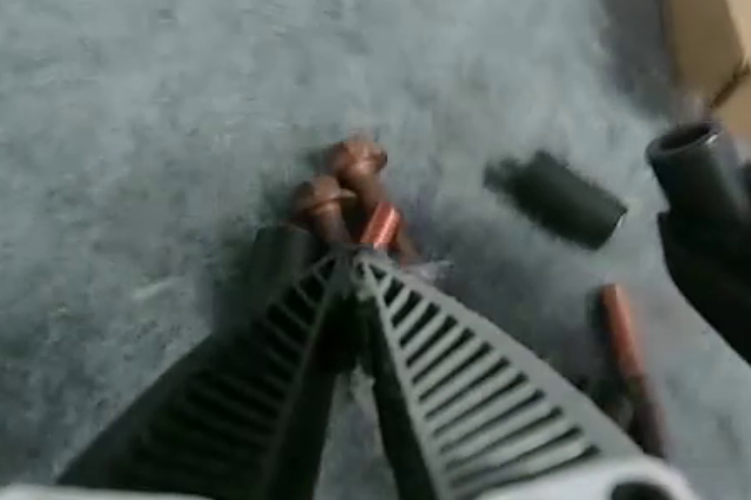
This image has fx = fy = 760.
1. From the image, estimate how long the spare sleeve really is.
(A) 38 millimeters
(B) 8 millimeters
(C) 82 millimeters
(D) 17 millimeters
A
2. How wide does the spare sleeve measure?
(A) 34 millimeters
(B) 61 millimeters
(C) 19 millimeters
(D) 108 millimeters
C
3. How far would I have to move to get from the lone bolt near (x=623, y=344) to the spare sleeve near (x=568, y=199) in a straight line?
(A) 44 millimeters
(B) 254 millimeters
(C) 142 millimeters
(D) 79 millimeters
A
